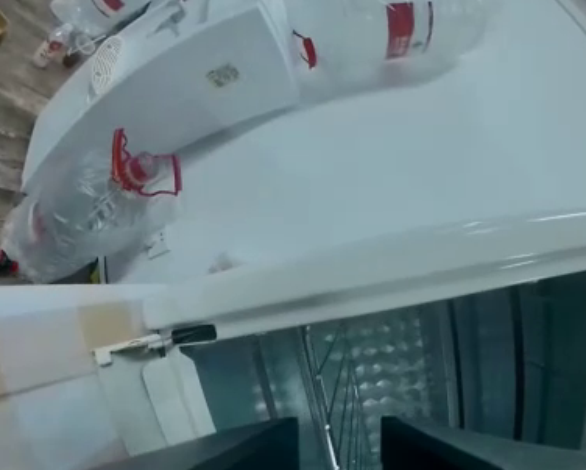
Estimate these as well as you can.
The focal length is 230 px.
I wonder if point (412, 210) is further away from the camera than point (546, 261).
yes
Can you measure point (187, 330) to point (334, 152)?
53.0cm
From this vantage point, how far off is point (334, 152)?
55.1cm
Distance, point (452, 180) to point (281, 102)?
44.8cm
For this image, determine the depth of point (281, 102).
59.4cm
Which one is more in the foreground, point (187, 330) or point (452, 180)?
point (187, 330)
